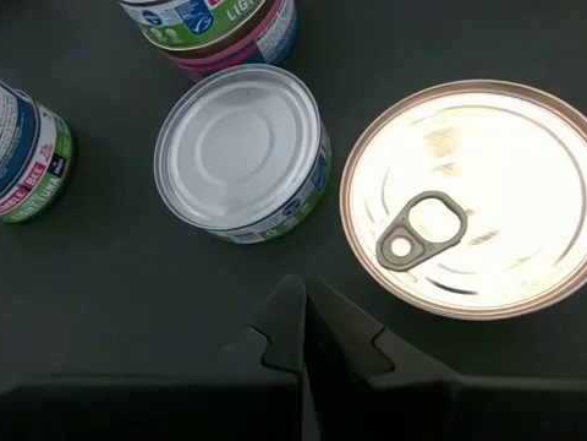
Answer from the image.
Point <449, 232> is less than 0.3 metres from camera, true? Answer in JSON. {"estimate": true}
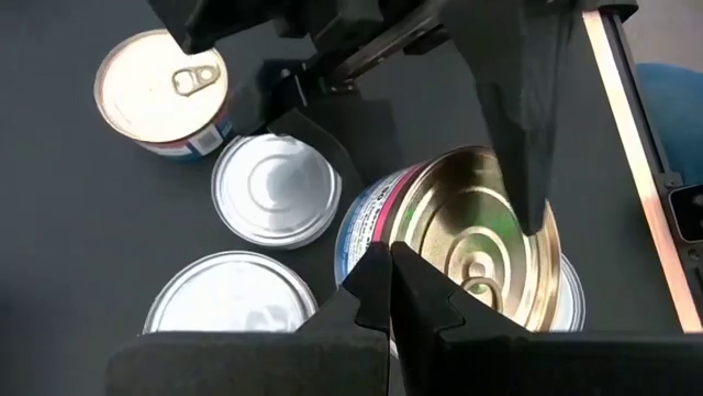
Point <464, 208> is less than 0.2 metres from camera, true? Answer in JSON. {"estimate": true}
